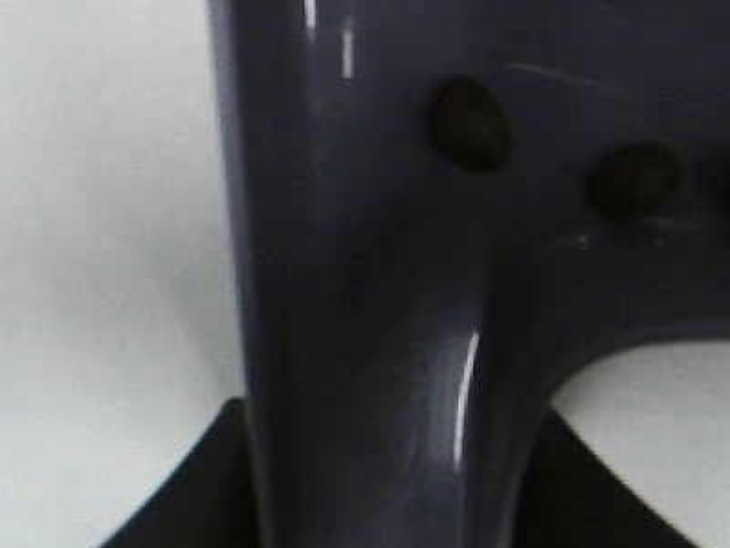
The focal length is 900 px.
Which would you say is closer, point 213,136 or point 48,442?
point 213,136

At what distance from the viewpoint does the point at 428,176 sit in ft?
0.35

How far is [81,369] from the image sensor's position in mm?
123

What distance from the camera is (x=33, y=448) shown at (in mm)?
131

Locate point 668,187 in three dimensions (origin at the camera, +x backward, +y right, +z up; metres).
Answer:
(-0.103, 0.035, 0.010)

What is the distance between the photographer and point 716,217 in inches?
4.13

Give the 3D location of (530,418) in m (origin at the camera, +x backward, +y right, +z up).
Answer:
(-0.109, 0.020, -0.017)

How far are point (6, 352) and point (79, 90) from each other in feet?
0.13

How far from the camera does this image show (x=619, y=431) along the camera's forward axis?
0.12 metres

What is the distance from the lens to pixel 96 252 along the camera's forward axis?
11.4 cm

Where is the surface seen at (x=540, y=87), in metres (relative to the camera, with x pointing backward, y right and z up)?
(-0.101, 0.020, 0.021)

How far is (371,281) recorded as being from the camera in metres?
0.11

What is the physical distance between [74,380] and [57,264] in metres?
0.02

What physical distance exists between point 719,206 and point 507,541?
4.7 centimetres

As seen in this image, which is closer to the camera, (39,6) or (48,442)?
(39,6)

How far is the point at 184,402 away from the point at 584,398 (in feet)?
0.17

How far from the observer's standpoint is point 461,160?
0.10 m

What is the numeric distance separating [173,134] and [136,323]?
27 mm

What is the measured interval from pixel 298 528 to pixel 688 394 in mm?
53

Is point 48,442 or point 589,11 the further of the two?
point 48,442

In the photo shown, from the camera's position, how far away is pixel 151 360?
0.396 feet
